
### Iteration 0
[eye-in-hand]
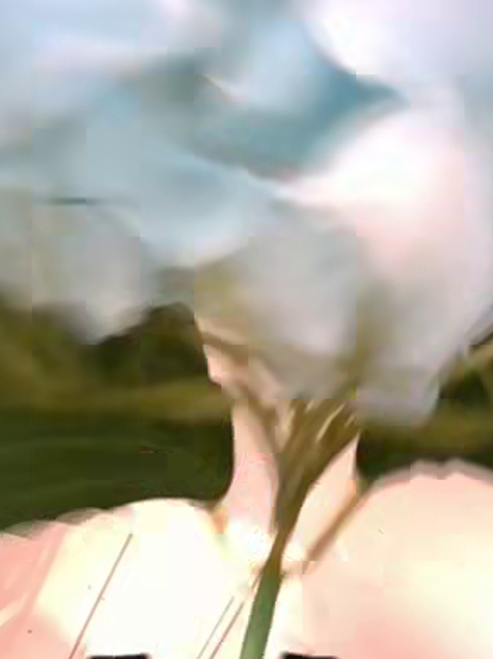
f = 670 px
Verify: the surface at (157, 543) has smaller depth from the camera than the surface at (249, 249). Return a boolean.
false

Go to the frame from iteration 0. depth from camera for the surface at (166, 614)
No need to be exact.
about 26 centimeters


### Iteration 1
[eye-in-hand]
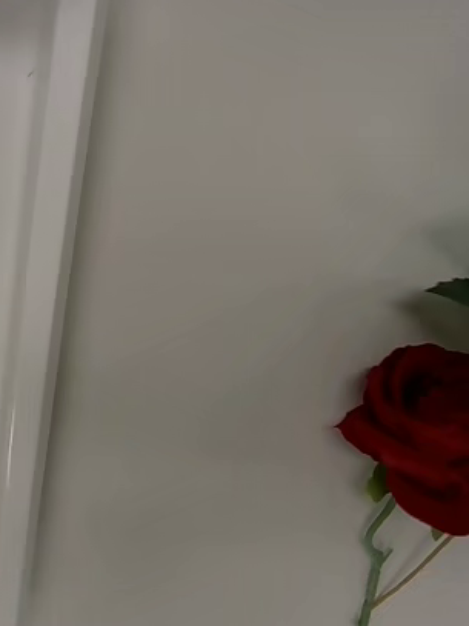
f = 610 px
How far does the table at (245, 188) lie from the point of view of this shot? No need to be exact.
about 28 centimeters

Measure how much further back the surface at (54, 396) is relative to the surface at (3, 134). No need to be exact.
about 5 centimeters


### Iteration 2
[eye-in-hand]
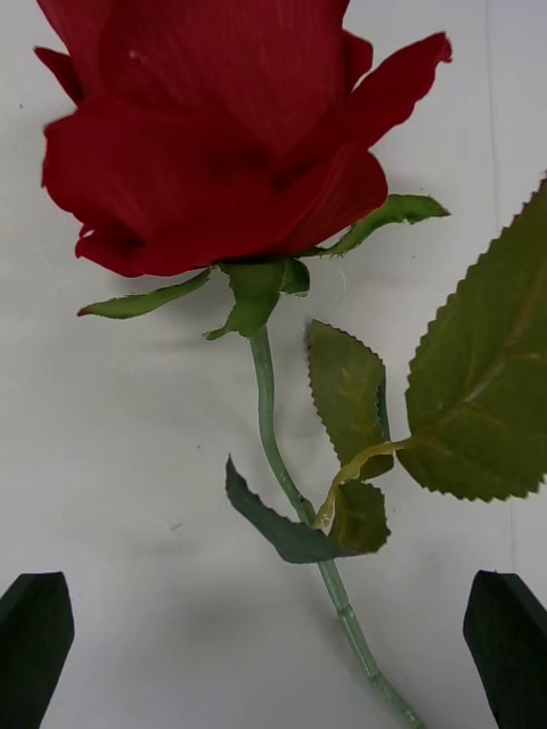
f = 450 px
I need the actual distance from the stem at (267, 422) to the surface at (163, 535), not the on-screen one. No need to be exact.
about 5 centimeters


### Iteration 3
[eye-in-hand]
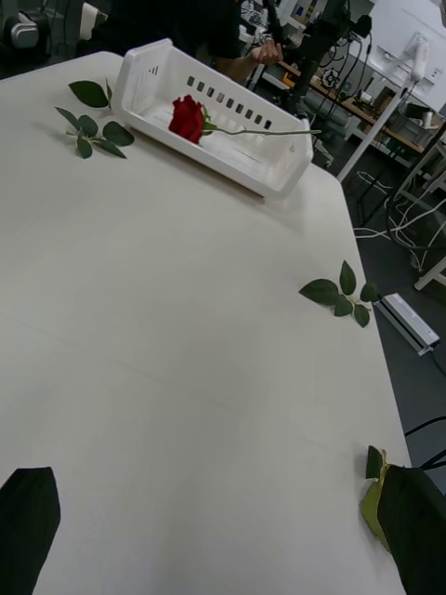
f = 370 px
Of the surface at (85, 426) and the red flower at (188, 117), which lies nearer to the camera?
the surface at (85, 426)

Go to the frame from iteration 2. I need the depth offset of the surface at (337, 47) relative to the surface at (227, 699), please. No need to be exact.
about -7 centimeters

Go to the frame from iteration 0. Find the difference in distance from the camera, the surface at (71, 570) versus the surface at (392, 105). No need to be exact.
about 7 centimeters

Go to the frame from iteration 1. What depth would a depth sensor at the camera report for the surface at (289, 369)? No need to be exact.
about 31 centimeters

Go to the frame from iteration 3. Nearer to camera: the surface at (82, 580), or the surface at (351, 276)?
the surface at (82, 580)

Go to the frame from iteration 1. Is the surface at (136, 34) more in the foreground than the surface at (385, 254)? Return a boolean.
true

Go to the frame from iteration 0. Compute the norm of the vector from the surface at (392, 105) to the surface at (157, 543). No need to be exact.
about 18 centimeters

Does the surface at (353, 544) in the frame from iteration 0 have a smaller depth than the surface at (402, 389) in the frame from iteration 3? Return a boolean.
true

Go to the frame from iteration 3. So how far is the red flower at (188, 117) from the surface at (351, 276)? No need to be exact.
about 42 centimeters

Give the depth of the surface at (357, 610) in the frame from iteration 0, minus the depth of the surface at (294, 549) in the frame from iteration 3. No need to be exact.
-5 centimeters

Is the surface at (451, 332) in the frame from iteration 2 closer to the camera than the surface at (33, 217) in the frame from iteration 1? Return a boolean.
true

